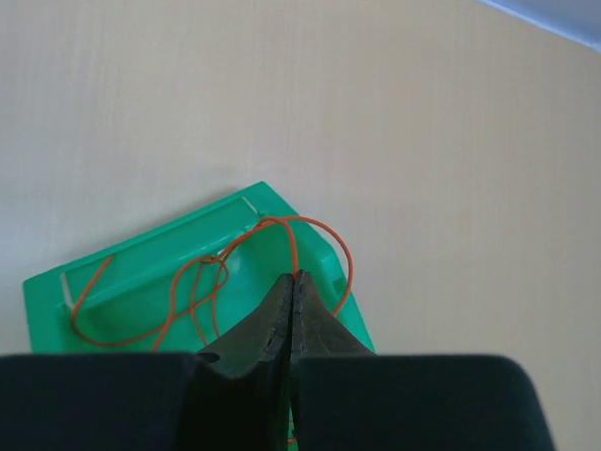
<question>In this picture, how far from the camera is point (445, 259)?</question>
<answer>roughly 0.302 metres</answer>
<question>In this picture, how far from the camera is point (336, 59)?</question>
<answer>roughly 0.270 metres</answer>
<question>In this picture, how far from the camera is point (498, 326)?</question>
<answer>roughly 0.323 metres</answer>
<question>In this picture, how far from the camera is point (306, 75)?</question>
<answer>roughly 0.260 metres</answer>
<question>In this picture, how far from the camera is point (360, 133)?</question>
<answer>roughly 0.275 metres</answer>
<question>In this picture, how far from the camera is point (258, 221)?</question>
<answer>roughly 0.196 metres</answer>
